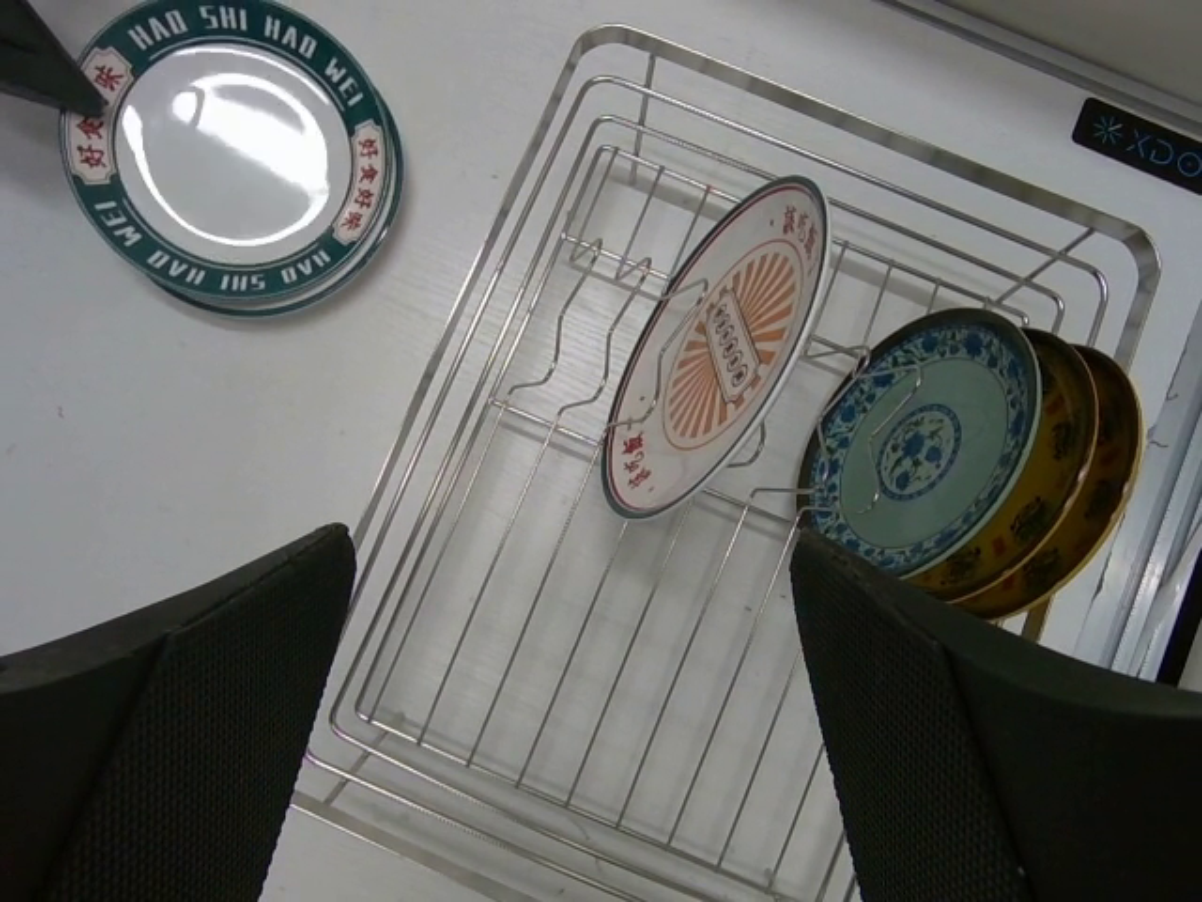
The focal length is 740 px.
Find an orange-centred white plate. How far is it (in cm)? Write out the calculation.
Pixel: (724, 337)
Edges: (628, 516), (808, 181)
Apparent size = √((808 − 628)² + (516 − 181)²) = 380 px
Real size ≈ 17.1 cm
Depth = focal length × real size / apparent size = 740 × 17.1 / 380 = 33.3 cm
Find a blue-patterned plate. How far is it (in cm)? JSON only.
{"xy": [921, 455], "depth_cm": 37.5}
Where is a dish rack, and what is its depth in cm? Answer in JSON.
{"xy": [573, 684], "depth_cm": 43.4}
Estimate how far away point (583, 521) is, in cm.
44.4
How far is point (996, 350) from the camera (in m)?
0.351
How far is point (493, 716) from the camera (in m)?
0.433
